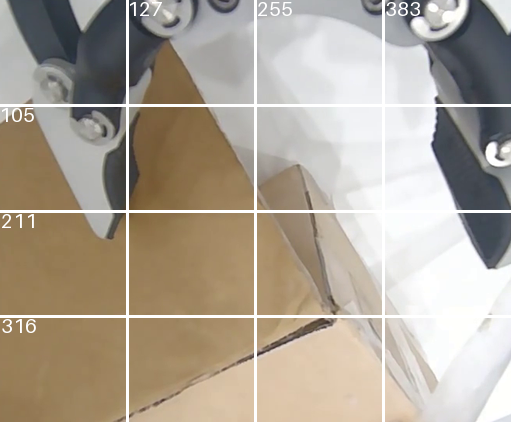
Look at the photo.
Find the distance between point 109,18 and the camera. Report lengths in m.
0.072

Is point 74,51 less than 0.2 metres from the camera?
Yes.

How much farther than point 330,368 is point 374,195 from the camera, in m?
0.141

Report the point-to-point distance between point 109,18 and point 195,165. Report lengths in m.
0.069

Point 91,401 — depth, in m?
0.150

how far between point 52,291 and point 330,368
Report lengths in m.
0.116

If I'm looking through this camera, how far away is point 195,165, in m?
0.139

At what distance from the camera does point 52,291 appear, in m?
0.155

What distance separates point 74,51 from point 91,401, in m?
0.130

